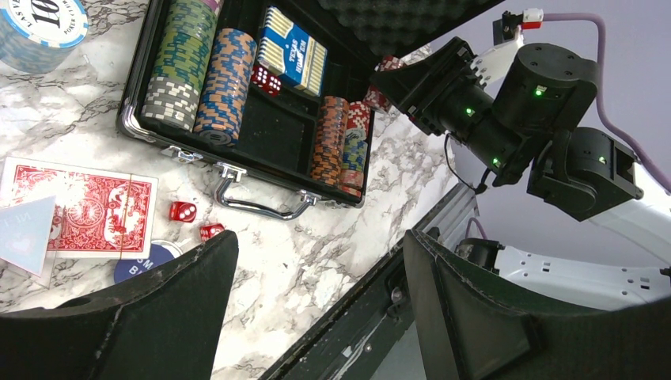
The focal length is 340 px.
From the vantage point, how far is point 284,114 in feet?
1.32

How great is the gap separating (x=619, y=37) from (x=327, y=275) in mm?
616

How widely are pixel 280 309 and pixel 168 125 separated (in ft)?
0.78

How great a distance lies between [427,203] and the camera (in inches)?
26.65

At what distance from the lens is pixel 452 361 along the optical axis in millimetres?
90

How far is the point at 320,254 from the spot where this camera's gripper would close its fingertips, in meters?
0.31

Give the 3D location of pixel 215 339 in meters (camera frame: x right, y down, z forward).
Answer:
(-0.043, 0.051, 0.119)

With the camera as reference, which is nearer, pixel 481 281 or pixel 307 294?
pixel 481 281

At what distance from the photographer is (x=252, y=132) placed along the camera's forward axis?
369mm

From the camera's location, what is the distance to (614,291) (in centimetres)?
43.0

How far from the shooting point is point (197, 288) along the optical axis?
103mm

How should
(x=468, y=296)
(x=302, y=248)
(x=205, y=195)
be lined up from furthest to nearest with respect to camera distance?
(x=302, y=248) → (x=205, y=195) → (x=468, y=296)

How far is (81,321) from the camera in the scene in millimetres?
56

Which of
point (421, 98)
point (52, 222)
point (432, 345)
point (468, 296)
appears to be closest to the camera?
point (468, 296)

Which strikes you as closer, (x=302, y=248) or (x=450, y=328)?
(x=450, y=328)

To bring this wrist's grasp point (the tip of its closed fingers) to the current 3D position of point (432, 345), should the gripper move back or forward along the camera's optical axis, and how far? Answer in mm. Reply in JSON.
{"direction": "back", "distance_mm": 42}

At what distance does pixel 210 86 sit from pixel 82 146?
0.11 meters

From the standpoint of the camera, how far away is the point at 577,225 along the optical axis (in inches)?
28.21

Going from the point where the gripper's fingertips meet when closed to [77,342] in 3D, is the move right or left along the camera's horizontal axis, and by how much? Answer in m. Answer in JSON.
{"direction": "left", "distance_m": 0.035}

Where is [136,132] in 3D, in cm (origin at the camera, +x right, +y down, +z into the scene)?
(-15.5, -4.7, 26.0)

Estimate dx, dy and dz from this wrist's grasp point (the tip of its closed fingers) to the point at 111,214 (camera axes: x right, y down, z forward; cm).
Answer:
(-16.2, -0.3, 10.4)

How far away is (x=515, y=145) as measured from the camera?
0.34 m

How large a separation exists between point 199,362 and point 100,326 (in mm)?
52

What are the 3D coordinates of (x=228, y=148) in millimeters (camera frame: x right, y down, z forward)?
(-100, -41, 310)

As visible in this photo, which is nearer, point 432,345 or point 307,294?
point 432,345

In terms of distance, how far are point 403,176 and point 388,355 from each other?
300 mm

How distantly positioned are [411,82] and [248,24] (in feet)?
0.64
